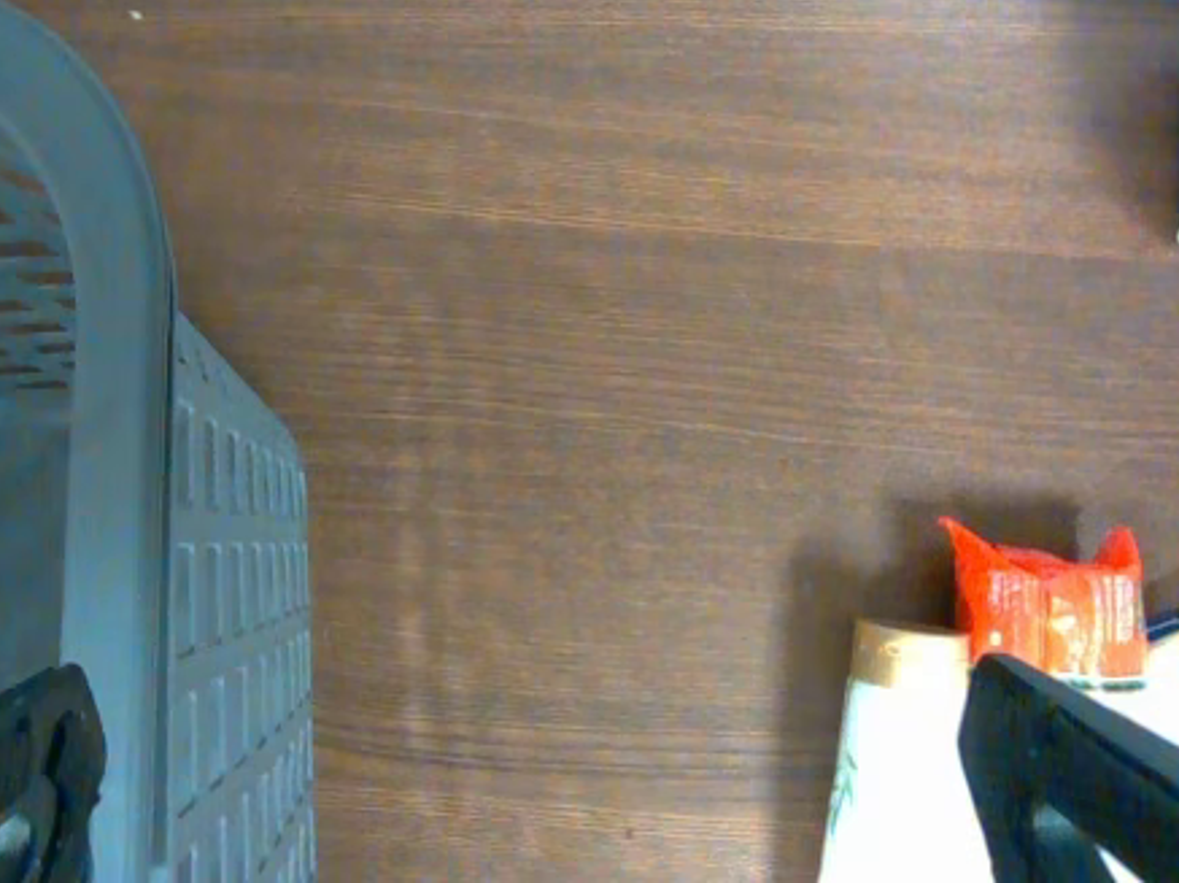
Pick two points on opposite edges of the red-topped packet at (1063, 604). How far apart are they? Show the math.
True size ~ 7.8 cm
Edges: (957, 598), (1142, 609)
Size in pixels = sqrt((1142 - 957)**2 + (609 - 598)**2) = 185 px
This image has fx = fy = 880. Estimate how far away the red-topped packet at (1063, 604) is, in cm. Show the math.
Depth = focal length * true size / size in pixels = 880 * 7.8 / 185 = 37.1 cm
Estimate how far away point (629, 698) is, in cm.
41.5
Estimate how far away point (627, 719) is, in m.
0.413
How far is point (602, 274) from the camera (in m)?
0.450
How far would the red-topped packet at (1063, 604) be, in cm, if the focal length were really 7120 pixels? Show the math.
Depth = focal length * true size / size in pixels = 7120 * 7.8 / 185 = 300.2 cm
